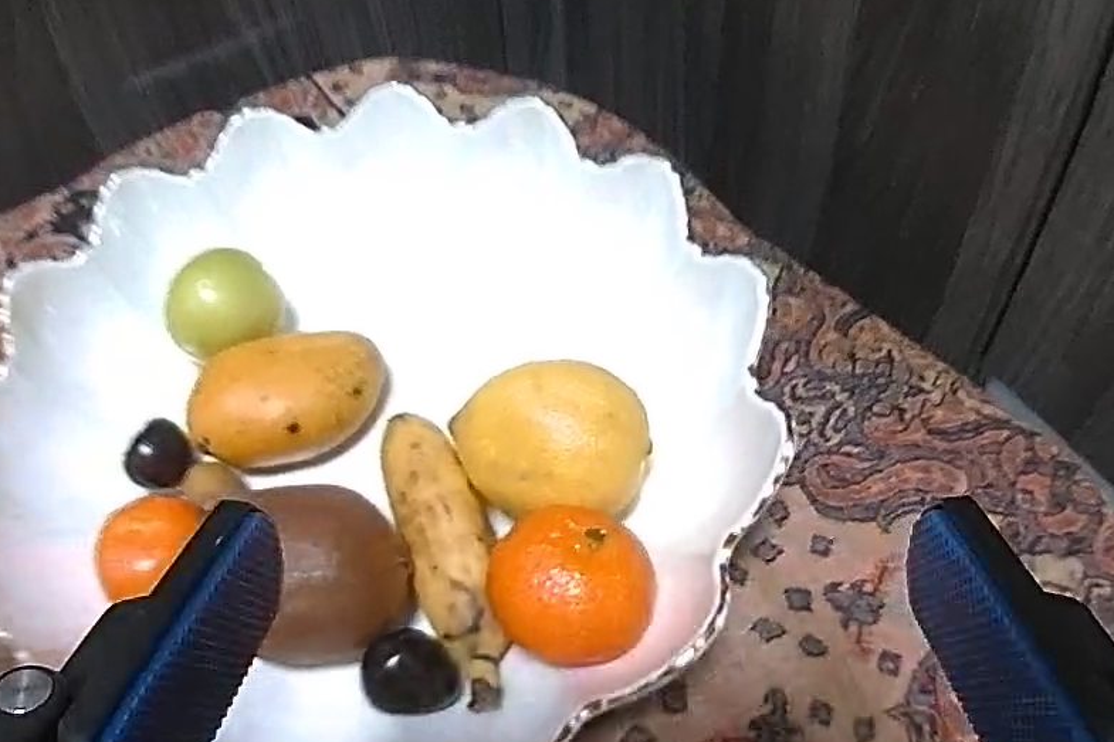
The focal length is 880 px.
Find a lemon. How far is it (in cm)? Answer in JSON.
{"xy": [545, 436], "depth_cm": 25.5}
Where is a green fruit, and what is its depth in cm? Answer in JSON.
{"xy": [222, 301], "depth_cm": 30.7}
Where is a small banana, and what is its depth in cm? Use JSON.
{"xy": [434, 505], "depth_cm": 25.8}
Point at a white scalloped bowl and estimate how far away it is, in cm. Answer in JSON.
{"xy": [481, 250], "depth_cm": 34.8}
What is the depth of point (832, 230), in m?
0.441
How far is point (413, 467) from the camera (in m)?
0.269
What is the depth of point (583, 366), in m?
0.272
